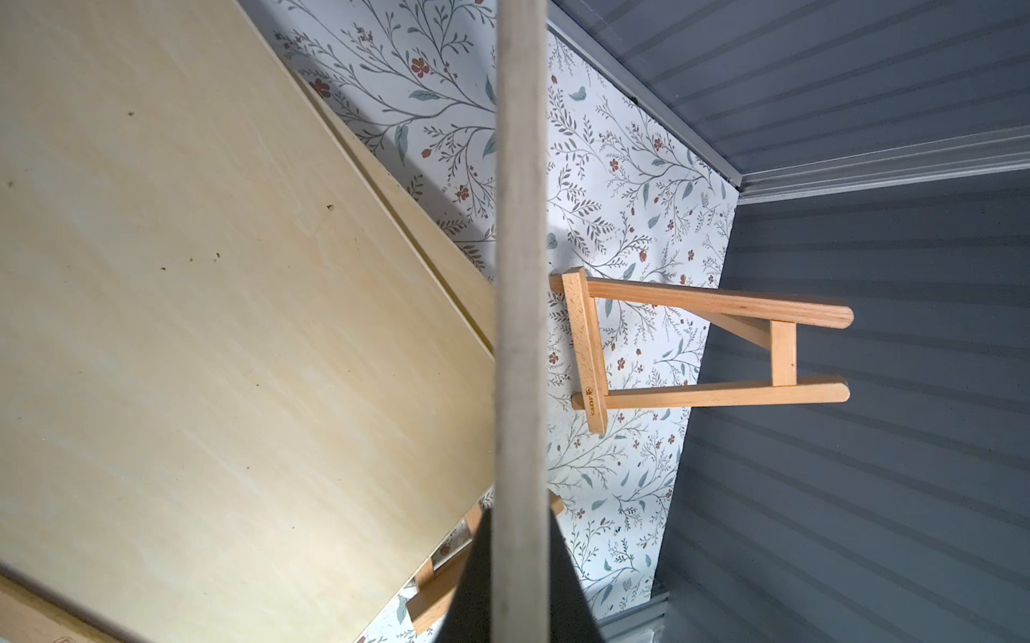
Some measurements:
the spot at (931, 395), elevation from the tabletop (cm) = 26.1
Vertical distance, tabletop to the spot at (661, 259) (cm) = 0.0
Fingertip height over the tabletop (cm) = 27.4
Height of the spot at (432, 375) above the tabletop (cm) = 5.9
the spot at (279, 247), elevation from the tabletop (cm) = 4.9
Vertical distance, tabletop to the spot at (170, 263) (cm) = 4.6
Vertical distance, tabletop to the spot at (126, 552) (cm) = 5.3
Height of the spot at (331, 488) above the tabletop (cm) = 6.0
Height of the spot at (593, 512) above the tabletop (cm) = 0.0
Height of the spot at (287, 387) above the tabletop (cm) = 5.4
